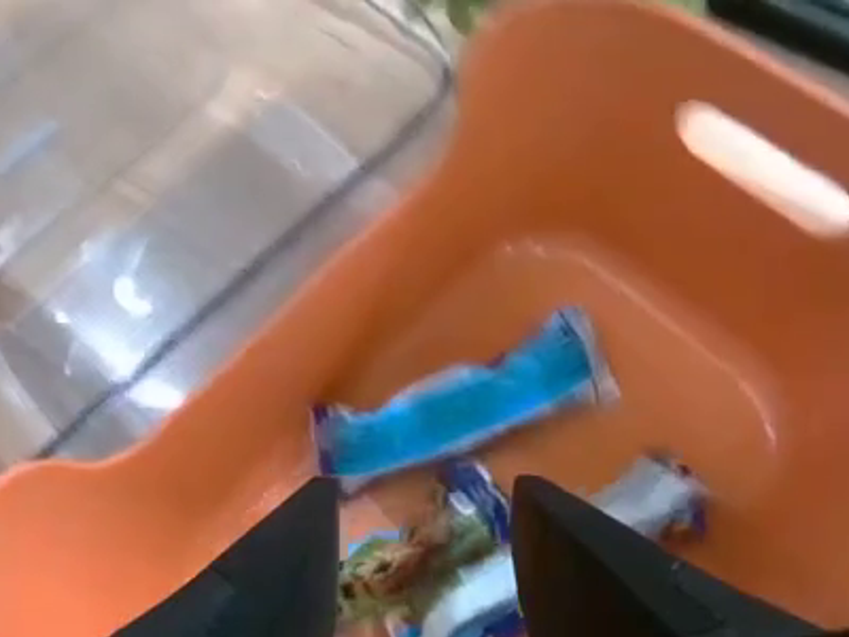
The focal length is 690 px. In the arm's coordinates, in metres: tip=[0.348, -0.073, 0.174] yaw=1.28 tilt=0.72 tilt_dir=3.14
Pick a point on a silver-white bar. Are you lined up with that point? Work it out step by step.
Silver-white bar: pixel (648, 500)
Where the gripper would land if lowered straight down: (487, 569)
Offset right in the picture ≈ 0.062 m
Offset up in the picture ≈ 0.026 m
Picture right, in the arm's axes = (cos(yaw), sin(yaw)) = (cos(1.28), sin(1.28)) = (0.287, 0.958)
Picture up, in the arm's axes = (-sin(yaw), cos(yaw)) = (-0.958, 0.287)
Move = offset right * picture right + offset up * picture up = 0.062 * (0.287, 0.958) + 0.026 * (-0.958, 0.287) = (-0.007, 0.067) m
New position = tip + move = (0.348, -0.073) + (-0.007, 0.067) = (0.341, -0.006) m
Length of the move = sqrt((-0.007)^2 + 0.067^2) = 0.067 m
Lined up (within 0.02 m)? 0.067 >= 0.02, so no
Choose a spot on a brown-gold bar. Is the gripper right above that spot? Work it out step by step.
Brown-gold bar: pixel (417, 572)
Where the gripper would land if lowered straight down: (487, 569)
Offset right in the picture ≈ -0.027 m
Offset up in the picture ≈ 0.000 m
Picture right, in the arm's axes = (cos(yaw), sin(yaw)) = (cos(1.28), sin(1.28)) = (0.287, 0.958)
Picture up, in the arm's axes = (-sin(yaw), cos(yaw)) = (-0.958, 0.287)
Move = offset right * picture right + offset up * picture up = -0.027 * (0.287, 0.958) + 0.000 * (-0.958, 0.287) = (-0.008, -0.026) m
New position = tip + move = (0.348, -0.073) + (-0.008, -0.026) = (0.340, -0.099) m
Length of the move = sqrt((-0.008)^2 + (-0.026)^2) = 0.027 m
Lined up (within 0.02 m)? 0.027 >= 0.02, so no
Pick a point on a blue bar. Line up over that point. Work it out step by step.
Blue bar: pixel (465, 404)
Where the gripper would land if lowered straight down: (487, 569)
Offset right in the picture ≈ -0.005 m
Offset up in the picture ≈ 0.065 m
Picture right, in the arm's axes = (cos(yaw), sin(yaw)) = (cos(1.28), sin(1.28)) = (0.287, 0.958)
Picture up, in the arm's axes = (-sin(yaw), cos(yaw)) = (-0.958, 0.287)
Move = offset right * picture right + offset up * picture up = -0.005 * (0.287, 0.958) + 0.065 * (-0.958, 0.287) = (-0.064, 0.014) m
New position = tip + move = (0.348, -0.073) + (-0.064, 0.014) = (0.284, -0.059) m
Length of the move = sqrt((-0.064)^2 + 0.014^2) = 0.066 m
Already lined up (within 0.02 m)? 0.066 >= 0.02, so no
